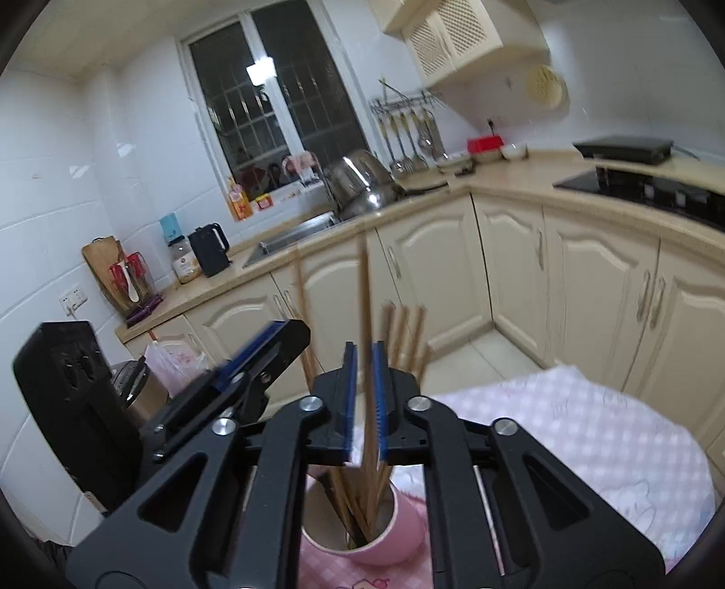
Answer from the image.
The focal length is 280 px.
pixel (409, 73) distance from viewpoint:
52.5 in
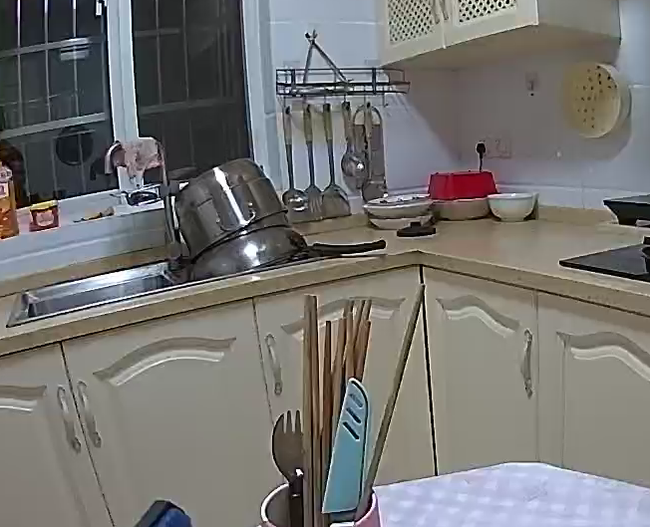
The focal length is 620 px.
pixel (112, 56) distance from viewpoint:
68.8 in
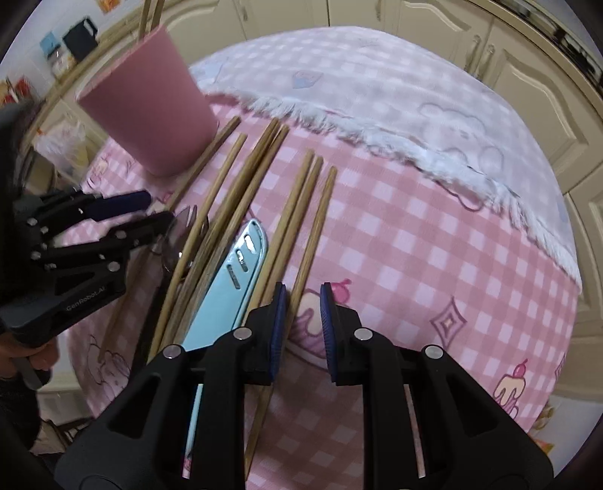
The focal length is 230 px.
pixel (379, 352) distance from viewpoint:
2.6 in
